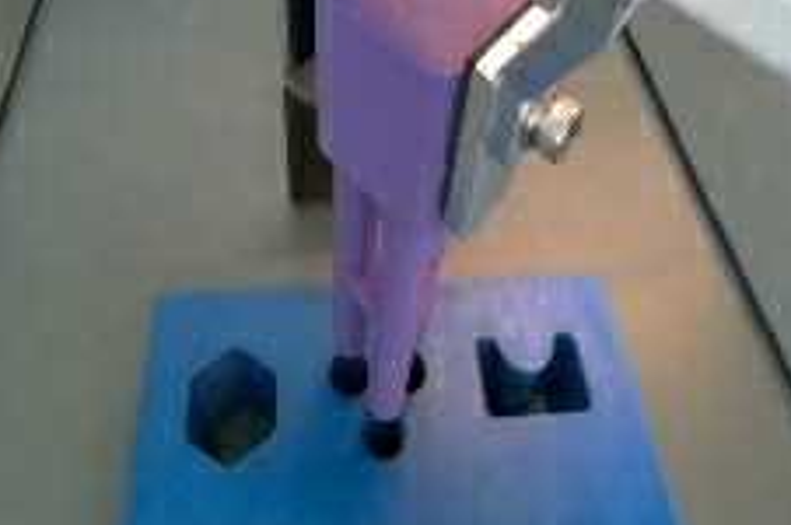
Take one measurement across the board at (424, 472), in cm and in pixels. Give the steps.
Real size ≈ 22.8 cm
Endpoints: (131, 472), (659, 472)
Size in pixels = 659 - 131 = 528 px
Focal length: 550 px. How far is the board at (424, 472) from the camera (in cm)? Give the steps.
Distance = focal length * real size / size in pixels = 550 * 22.8 / 528 = 23.8 cm
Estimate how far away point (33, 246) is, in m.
0.343
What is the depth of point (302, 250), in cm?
35.0
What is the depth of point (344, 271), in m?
0.205
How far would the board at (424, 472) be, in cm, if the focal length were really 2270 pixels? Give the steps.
Distance = focal length * real size / size in pixels = 2270 * 22.8 / 528 = 98.0 cm
